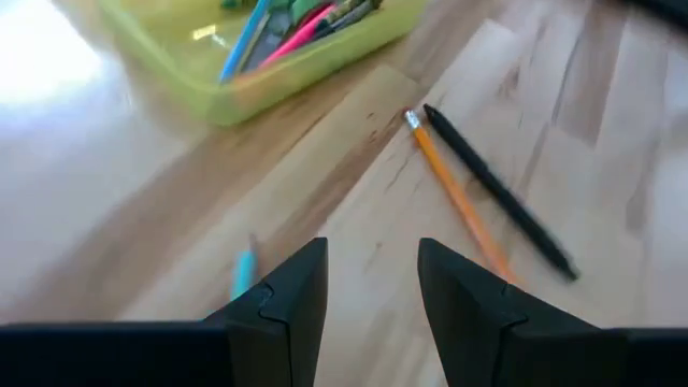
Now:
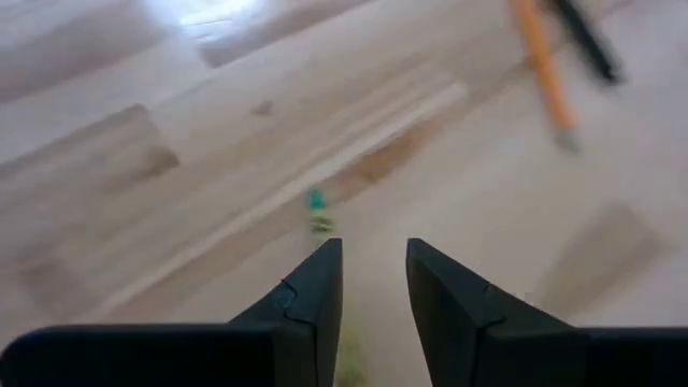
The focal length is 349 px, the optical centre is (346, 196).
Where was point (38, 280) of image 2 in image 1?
out of view
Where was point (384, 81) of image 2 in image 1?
[352, 371]
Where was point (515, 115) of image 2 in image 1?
hidden
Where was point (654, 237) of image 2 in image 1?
out of view
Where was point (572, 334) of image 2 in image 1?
on the gripper
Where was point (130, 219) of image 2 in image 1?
out of view
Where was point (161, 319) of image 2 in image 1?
out of view
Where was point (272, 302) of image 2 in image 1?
on the gripper
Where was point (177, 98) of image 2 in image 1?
out of view
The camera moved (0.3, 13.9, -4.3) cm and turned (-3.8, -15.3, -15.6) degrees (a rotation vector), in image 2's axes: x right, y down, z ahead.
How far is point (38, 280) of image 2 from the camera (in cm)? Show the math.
Same point in image 1: out of view, so can't triangulate
Depth by eye ≈ 14.0 cm
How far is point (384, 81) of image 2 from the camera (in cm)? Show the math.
Same point in image 1: (352, 371)
Lens distortion: small
Corrected for the turn = (352, 371) rotated by (3.8, 15.3, 15.6) degrees = (400, 354)
Shift in y = 354 - 81 = 273 px
Pixels from centre = 354 - 196 = 158 px
Depth = (focal length * move down - pixels from centre * move ahead) / shift = (349 * 13.9 - 158 * (-4.3)) / 273 = (4851.1 - (-679.4)) / 273 = 5530.5 / 273 = 20.3 cm
